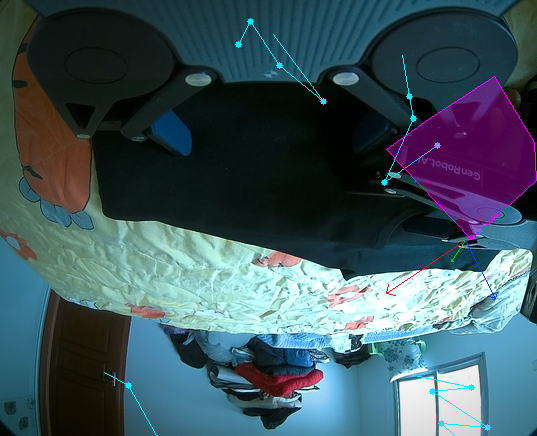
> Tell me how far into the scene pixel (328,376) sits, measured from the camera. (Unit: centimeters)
~237.6 cm.
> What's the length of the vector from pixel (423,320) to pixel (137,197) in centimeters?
~93.0 cm.
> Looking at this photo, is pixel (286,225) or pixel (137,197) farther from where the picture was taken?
Pixel (286,225).
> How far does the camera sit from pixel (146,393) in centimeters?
~161.7 cm.
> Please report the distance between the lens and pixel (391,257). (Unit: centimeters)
~26.4 cm.
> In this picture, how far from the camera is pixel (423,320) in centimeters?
~70.7 cm.
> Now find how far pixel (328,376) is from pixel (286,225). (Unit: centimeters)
~296.6 cm.
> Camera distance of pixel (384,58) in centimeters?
~4.6 cm.
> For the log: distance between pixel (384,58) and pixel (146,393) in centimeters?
~257.8 cm.
